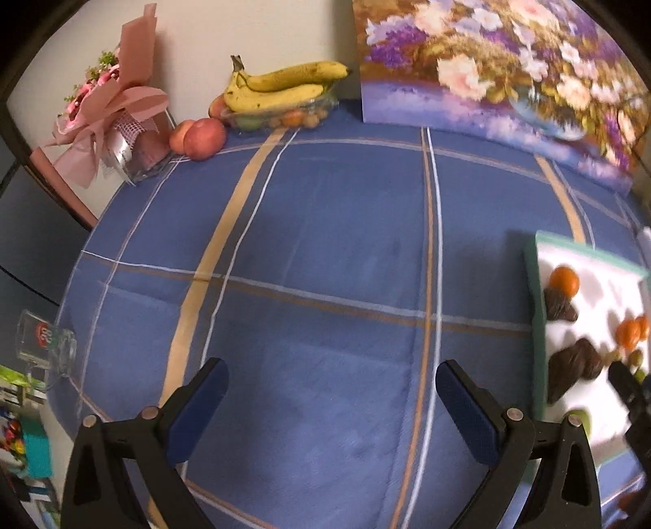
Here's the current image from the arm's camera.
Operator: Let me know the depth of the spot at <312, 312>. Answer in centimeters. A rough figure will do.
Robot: 21
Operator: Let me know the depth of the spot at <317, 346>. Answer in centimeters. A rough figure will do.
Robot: 20
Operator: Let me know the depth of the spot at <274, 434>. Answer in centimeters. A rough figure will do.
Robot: 17
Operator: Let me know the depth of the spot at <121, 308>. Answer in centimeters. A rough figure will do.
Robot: 25
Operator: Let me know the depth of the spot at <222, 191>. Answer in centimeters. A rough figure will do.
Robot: 30
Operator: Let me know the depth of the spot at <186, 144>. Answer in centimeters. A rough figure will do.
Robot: 32
